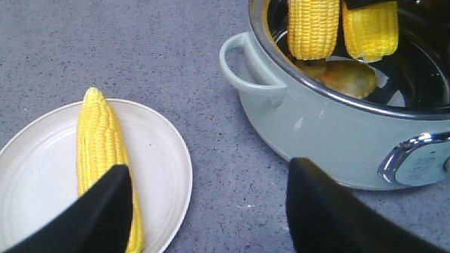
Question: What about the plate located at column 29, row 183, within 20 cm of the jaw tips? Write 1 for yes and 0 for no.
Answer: 0

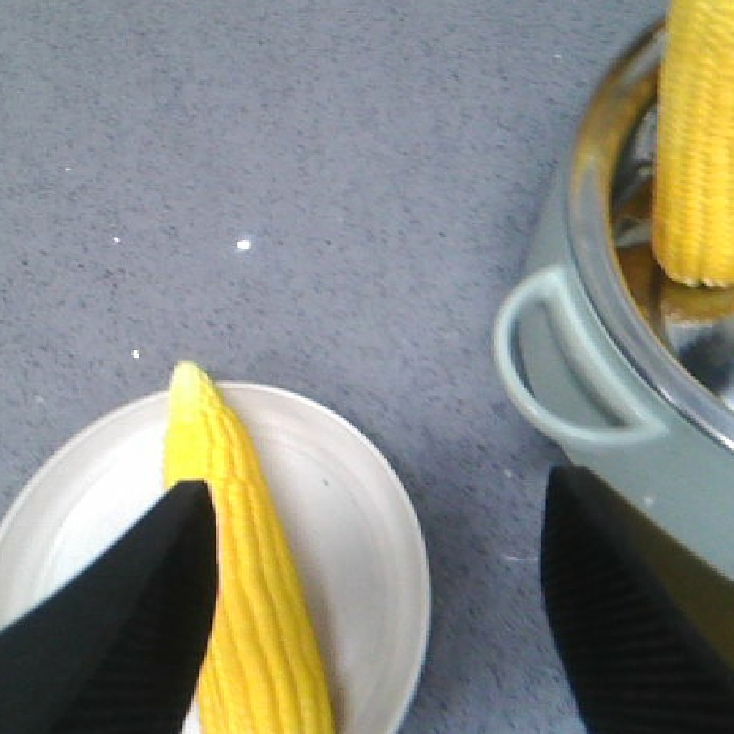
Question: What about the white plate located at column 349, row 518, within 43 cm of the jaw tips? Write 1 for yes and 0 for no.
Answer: 1

